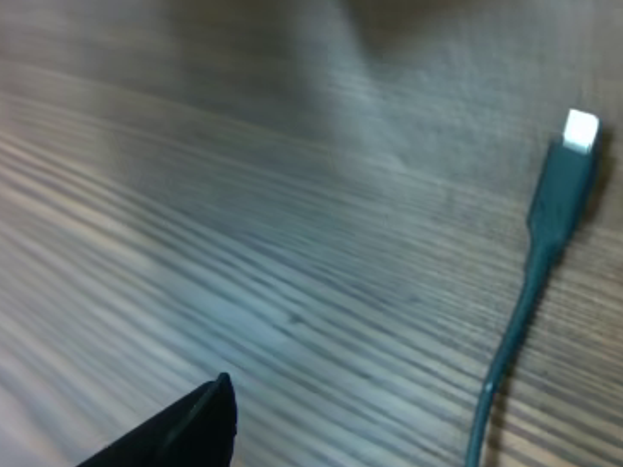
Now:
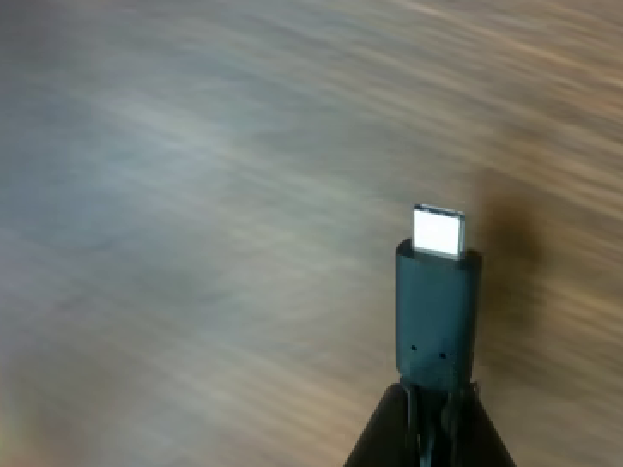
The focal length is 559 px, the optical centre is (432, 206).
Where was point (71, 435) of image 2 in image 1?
[272, 447]
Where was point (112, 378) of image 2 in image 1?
[319, 385]
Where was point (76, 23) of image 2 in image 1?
[349, 114]
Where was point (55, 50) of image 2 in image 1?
[331, 132]
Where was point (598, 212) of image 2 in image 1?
out of view
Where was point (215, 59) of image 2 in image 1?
[437, 126]
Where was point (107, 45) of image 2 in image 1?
[366, 125]
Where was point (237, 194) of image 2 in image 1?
[441, 216]
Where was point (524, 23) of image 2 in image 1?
out of view
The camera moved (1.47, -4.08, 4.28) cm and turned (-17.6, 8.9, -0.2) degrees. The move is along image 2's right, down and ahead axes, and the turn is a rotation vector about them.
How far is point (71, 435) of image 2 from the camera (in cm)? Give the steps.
In image 1: (272, 447)
Lens distortion: small
Corrected for the turn = (272, 447) rotated by (17.6, -8.9, 0.2) degrees = (189, 269)
Parallax in y = 269 − 435 = -166 px
Pixels from centre = 269 − 206 = 63 px
Depth = (focal length × move down − pixels from centre × move ahead) ÷ parallax = (559 × (-4.08) − 63 × 4.28) ÷ (-166) = (-2280.72 − 269.64) ÷ (-166) = -2550.36 ÷ (-166) = 15.4 cm
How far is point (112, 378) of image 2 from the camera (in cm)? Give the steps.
In image 1: (319, 385)
Lens distortion: small
Corrected for the turn = (319, 385) rotated by (17.6, -8.9, 0.2) degrees = (232, 210)
Parallax in y = 210 − 378 = -168 px
Pixels from centre = 210 − 206 = 4 px
Depth = (focal length × move down − pixels from centre × move ahead) ÷ parallax = (559 × (-4.08) − 4 × 4.28) ÷ (-168) = (-2280.72 − 17.12) ÷ (-168) = -2297.84 ÷ (-168) = 13.7 cm
